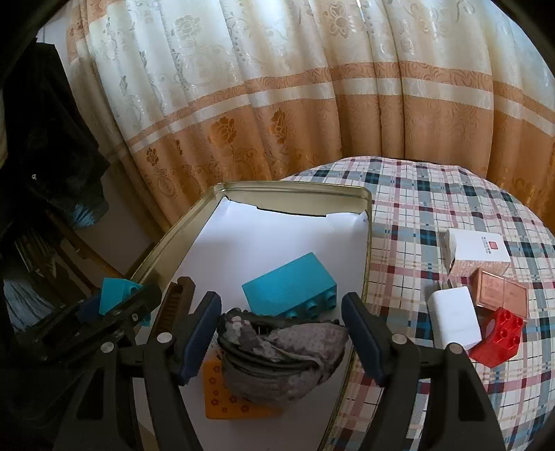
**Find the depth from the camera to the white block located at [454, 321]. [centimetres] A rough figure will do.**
11 cm

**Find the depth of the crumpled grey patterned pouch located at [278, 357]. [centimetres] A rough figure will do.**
8 cm

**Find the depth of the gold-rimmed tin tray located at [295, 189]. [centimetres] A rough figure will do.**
24 cm

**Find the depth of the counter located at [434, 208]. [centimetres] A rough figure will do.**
22 cm

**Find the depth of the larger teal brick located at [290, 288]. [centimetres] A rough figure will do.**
15 cm

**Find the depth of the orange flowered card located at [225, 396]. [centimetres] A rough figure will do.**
9 cm

